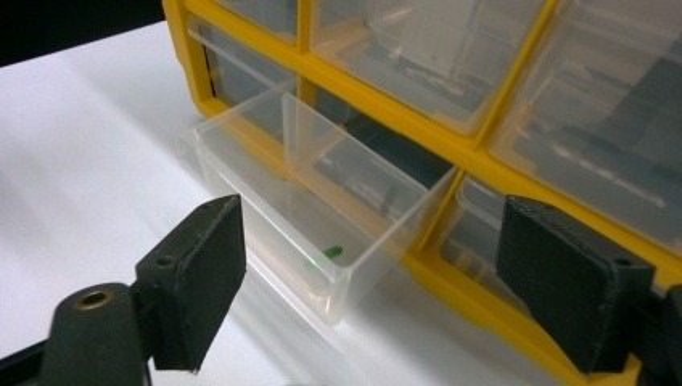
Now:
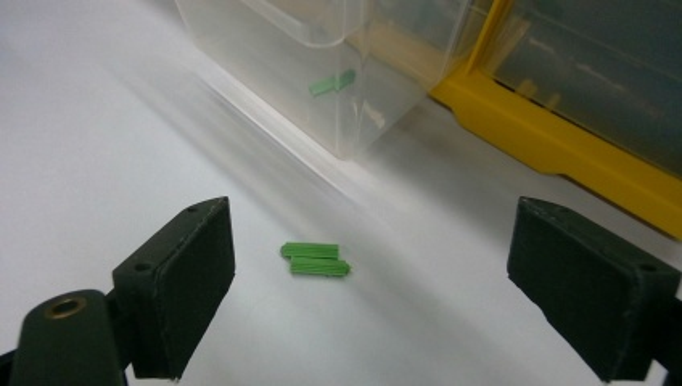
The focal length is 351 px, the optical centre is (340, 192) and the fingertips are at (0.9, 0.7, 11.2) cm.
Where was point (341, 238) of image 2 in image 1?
[325, 381]
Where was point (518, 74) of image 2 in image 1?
[455, 255]
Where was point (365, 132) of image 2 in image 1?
[354, 296]
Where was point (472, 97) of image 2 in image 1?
[424, 269]
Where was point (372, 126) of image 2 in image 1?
[359, 290]
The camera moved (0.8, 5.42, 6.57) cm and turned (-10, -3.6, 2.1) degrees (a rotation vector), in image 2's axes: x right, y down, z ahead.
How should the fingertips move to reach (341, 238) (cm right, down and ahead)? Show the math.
In image 1: (325, 381)
Lens distortion: small
Corrected for the turn = (325, 381) rotated by (10, 3.6, -2.1) degrees = (353, 308)
Parallax in y = 308 - 238 = 70 px
Pixels from centre = 308 - 192 = 116 px
Depth = (focal length * move down - pixels from centre * move ahead) / parallax = (351 * 5.42 - 116 * 6.57) / 70 = (1902.42 - 762.12) / 70 = 1140.3 / 70 = 16.3 cm
Right of the camera = (x - centre x) * depth / focal length = (341 - 340) * 16.3 / 351 = 0.0 cm
Down from the camera = (y - centre y) * depth / focal length = (238 - 192) * 16.3 / 351 = 2.1 cm
From the fingertips = (right, down, depth) - fingertips = (0.0, 2.1, 16.3) - (0.9, 0.7, 11.2) = (-0.9, 1.4, 5.1) cm
If I closed now, would that point be between the fingertips? no
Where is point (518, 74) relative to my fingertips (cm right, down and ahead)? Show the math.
In image 1: (455, 255)
Lens distortion: small
Corrected for the turn = (455, 255) rotated by (10, 3.6, -2.1) degrees = (479, 189)
Parallax in y = 189 - 74 = 115 px
Pixels from centre = 189 - 192 = -3 px
Depth = (focal length * move down - pixels from centre * move ahead) / parallax = (351 * 5.42 - (-3) * 6.57) / 115 = (1902.42 - (-19.71)) / 115 = 1922.13 / 115 = 16.7 cm
Right of the camera ≈ 8.6 cm
Down from the camera ≈ -5.7 cm
From the fingertips = (right, down, depth) - fingertips = (8.6, -5.7, 16.7) - (0.9, 0.7, 11.2) = (7.7, -6.4, 5.5) cm
If I closed now, would that point be between the fingertips? no
